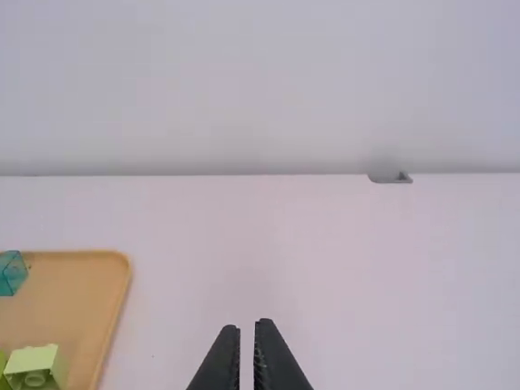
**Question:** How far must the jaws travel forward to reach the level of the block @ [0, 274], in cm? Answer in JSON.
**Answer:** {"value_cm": 20.4}

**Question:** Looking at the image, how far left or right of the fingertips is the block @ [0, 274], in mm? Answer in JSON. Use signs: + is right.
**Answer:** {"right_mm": -234}

